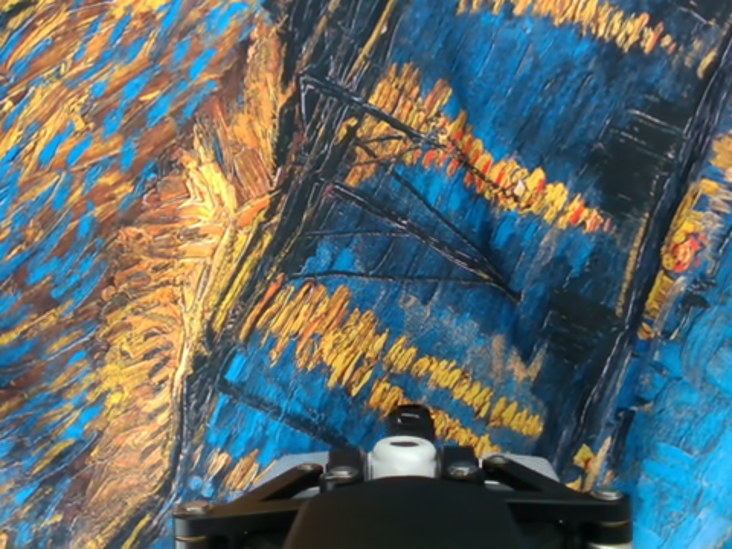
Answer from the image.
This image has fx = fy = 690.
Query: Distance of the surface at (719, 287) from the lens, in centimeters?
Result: 36.8 cm.
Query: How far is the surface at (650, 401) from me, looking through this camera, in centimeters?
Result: 37.9 cm.
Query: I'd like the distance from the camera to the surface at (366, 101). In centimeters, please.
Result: 39.7 cm.
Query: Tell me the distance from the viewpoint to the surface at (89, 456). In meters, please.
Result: 0.426 m.
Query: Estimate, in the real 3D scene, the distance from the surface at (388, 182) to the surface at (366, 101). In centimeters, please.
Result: 5.5 cm.
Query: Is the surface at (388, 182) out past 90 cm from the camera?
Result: No.
